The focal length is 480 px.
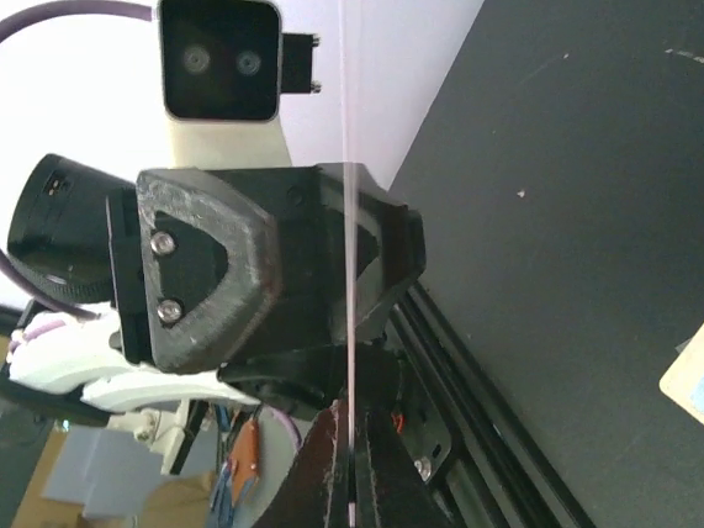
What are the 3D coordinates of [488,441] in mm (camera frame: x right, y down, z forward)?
(89, 115, 313)

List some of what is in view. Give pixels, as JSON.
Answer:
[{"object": "card", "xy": [349, 276]}]

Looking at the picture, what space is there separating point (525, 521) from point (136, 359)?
22.6cm

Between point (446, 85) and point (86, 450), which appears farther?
point (86, 450)

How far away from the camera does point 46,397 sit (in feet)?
1.41

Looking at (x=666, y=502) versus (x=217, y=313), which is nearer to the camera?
(x=217, y=313)

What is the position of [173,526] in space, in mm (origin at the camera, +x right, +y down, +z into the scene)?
(-1015, 1489, 2683)

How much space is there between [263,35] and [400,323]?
12.79 inches

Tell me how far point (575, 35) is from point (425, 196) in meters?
0.20

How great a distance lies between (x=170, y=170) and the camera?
0.471ft

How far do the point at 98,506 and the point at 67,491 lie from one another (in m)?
0.23

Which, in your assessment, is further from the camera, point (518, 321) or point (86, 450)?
point (86, 450)

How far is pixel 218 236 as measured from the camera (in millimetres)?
113

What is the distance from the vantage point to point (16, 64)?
0.53 meters

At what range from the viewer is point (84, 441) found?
10.524ft

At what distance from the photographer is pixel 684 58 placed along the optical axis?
27.5 cm

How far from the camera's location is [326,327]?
0.18 metres

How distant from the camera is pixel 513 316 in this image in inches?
13.04
